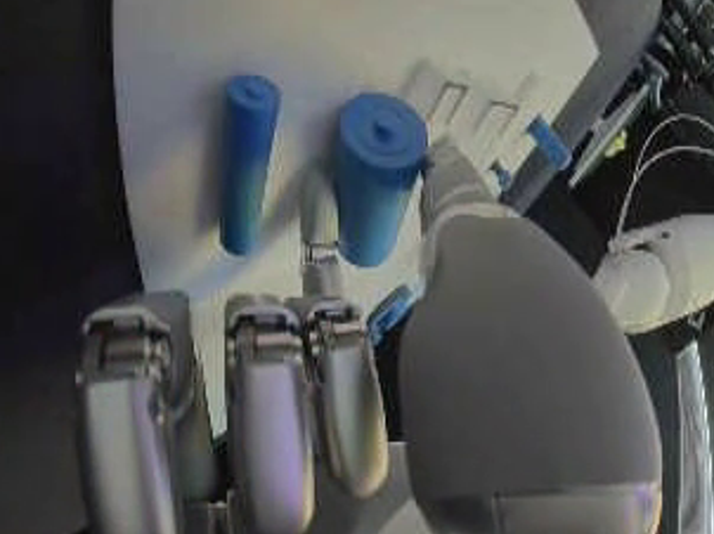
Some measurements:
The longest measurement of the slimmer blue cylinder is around 49 mm.
